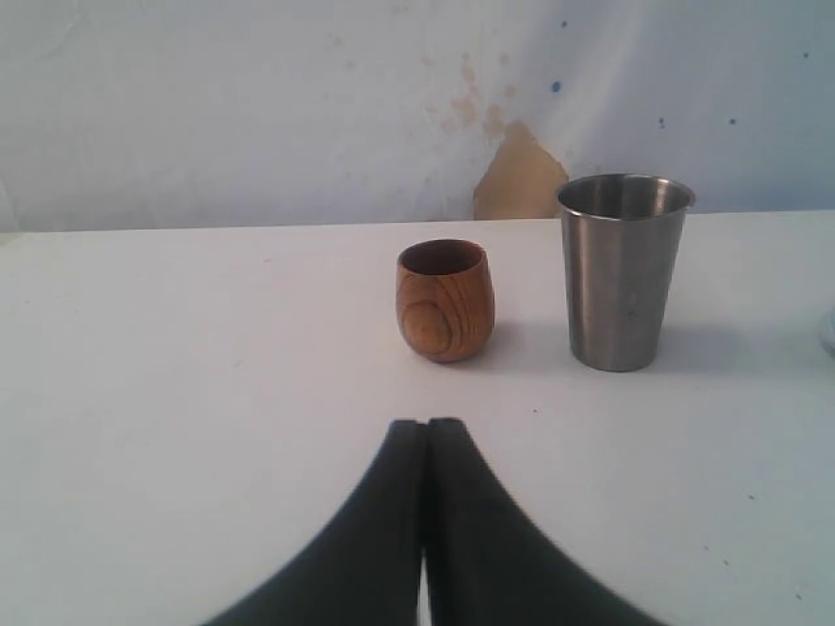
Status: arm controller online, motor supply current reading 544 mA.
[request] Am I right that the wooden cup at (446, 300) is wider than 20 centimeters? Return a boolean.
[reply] False
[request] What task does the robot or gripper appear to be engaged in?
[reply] The gripper appears to be positioned to approach or handle the items on the table, although it is not holding anything clearly visible.
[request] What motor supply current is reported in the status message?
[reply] The reported motor supply current is 544 mA.
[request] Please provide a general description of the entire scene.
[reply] Two open-topped vessels, one of brown wood and one of silver metal, stand on a pale table. A dark, pointed shape extends into the view from the bottom edge, and part of a light-coloured object is visible at the right edge. Behind the table is a pale wall with worn, stained patches.
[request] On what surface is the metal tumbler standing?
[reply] On the white tabletop.
